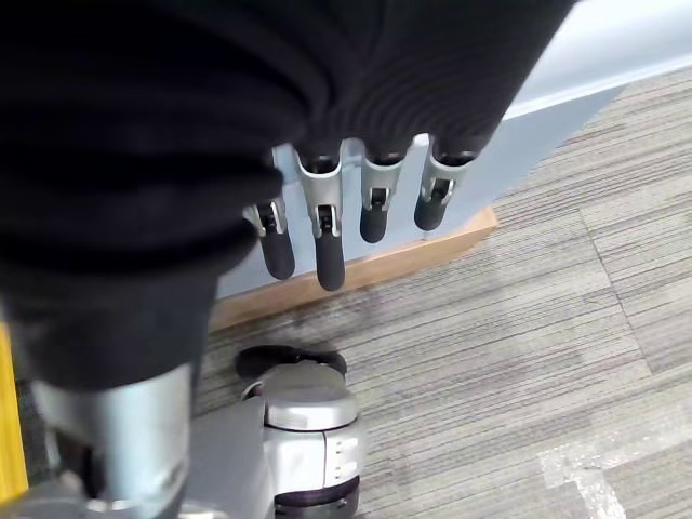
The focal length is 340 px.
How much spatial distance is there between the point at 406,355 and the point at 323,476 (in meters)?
0.379

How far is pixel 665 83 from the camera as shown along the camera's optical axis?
68.4 cm

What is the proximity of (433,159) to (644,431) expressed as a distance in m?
0.734

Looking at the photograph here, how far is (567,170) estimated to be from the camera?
66.1 cm

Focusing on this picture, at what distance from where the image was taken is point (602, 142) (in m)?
0.668

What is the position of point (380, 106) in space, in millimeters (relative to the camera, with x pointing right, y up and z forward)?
(12, 39, 79)

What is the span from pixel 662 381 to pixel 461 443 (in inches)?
14.25

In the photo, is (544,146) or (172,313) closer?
(172,313)

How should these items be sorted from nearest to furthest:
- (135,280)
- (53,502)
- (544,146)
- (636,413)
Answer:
(135,280), (53,502), (544,146), (636,413)

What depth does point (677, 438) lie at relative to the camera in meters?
0.565

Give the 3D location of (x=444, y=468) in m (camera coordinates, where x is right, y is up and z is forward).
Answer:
(0.194, -0.319, 0.572)

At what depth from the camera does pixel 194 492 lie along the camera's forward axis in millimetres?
194

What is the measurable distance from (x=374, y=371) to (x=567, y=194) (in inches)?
19.47

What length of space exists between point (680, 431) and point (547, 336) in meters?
0.262

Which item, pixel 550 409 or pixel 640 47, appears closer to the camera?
pixel 640 47

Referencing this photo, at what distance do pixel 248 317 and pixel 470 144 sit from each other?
55.1 cm

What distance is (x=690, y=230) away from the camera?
0.625 metres

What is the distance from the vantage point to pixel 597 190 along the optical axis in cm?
65.0

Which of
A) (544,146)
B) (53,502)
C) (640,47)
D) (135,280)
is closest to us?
(135,280)

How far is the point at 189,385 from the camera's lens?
88mm

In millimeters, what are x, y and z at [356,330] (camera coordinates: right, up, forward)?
(51, -98, 622)

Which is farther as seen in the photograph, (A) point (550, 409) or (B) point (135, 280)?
(A) point (550, 409)

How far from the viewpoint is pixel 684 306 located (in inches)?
23.63
